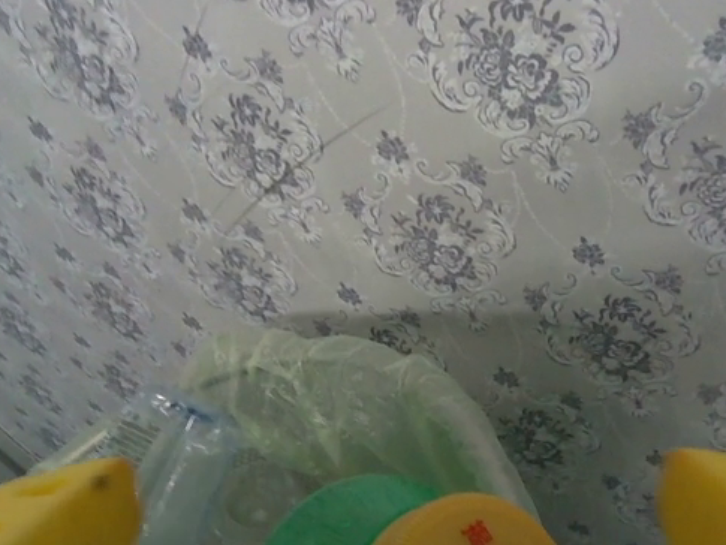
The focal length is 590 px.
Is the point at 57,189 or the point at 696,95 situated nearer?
the point at 696,95

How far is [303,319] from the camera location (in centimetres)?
31.3

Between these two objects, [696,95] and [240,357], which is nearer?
[696,95]

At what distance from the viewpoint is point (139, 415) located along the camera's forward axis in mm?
262

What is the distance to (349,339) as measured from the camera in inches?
9.16

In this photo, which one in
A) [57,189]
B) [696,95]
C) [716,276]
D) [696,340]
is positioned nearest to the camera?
[696,95]

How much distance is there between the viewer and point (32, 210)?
13.38 inches

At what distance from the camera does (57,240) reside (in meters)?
0.349

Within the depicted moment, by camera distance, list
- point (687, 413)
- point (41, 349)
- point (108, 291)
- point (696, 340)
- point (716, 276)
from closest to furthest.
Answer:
point (716, 276)
point (696, 340)
point (687, 413)
point (108, 291)
point (41, 349)

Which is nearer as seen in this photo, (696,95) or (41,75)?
(696,95)

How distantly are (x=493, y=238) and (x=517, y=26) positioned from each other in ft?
0.278

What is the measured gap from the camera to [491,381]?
289mm

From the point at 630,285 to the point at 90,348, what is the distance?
14.05 inches

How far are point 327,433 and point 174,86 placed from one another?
0.520ft

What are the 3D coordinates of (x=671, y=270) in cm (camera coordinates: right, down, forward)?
(11.7, -0.1, 21.5)

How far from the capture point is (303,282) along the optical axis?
29.5 centimetres

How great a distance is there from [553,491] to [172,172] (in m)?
0.266

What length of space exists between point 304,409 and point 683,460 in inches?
7.05

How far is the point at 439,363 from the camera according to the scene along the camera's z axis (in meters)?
0.296

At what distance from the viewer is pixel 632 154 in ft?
0.634

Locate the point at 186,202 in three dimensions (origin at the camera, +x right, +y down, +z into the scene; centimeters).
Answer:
(-8.6, -3.4, 28.9)

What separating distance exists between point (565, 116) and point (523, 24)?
3.4 cm

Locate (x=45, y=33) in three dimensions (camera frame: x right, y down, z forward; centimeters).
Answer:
(-13.6, -10.3, 25.5)
